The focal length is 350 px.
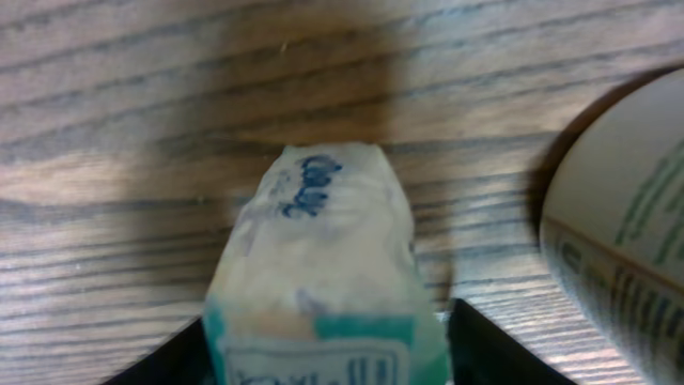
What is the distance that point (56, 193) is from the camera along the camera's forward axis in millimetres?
80

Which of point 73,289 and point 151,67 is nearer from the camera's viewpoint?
point 151,67

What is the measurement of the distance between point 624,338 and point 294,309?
0.06 metres

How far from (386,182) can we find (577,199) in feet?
0.14

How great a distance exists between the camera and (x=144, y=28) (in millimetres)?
67

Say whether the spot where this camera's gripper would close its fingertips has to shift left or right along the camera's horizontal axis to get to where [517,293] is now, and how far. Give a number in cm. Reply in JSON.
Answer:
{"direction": "right", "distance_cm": 5.2}

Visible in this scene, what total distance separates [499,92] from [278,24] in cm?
4.9

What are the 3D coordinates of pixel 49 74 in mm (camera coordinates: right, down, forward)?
(-60, -24, 70)

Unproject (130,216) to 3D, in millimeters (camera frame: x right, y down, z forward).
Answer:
(-51, 6, 84)

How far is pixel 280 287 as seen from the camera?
0.06 metres

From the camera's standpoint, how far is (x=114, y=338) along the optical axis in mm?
99

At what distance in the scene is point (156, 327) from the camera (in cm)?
9.8

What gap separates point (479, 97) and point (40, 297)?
0.402 feet

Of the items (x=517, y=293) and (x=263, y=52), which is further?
(x=517, y=293)

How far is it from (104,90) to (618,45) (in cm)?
10.9

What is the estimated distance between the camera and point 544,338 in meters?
0.11

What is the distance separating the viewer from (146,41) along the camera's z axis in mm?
68

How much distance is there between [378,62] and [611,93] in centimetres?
5.4

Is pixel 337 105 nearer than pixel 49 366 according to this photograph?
Yes

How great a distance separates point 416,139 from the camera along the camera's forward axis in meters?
0.08

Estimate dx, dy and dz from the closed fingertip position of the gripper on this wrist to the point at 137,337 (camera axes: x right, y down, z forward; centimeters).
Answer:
(-5.8, 0.8, 0.4)

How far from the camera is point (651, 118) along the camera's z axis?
2.67 inches

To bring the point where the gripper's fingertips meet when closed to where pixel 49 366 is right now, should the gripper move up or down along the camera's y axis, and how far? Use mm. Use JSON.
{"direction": "down", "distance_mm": 18}

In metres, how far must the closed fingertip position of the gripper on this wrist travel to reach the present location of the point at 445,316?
0.03

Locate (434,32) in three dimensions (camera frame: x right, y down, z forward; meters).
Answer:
(0.019, -0.033, 0.070)
